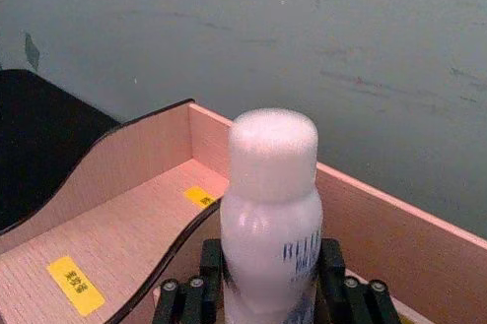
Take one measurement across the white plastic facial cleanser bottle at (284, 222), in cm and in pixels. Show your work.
Physical size: about 3.7 cm
Edge pixels: (220, 222), (321, 222)
Size in the image = 321 - 220 = 101 px
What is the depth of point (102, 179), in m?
0.285
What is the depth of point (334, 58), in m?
0.306
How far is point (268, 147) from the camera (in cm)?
12.5
